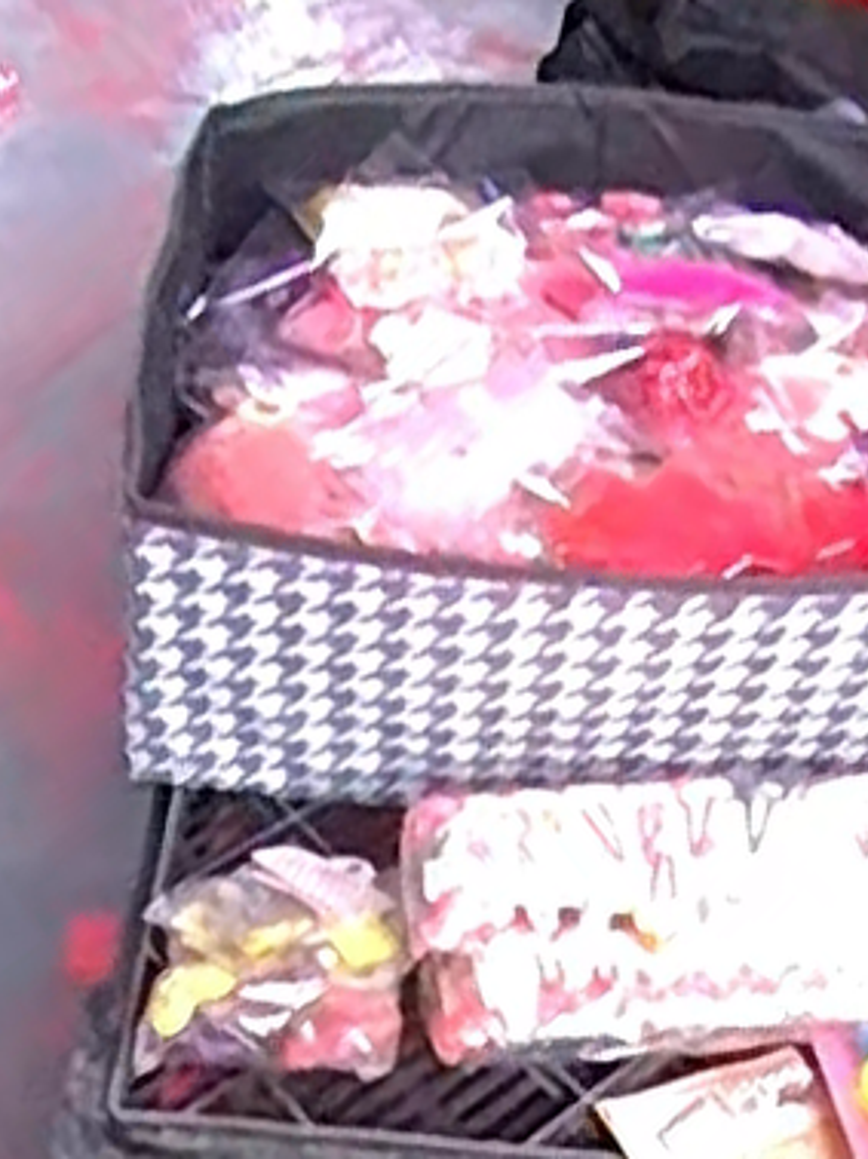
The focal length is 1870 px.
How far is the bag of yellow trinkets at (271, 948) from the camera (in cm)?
71.4
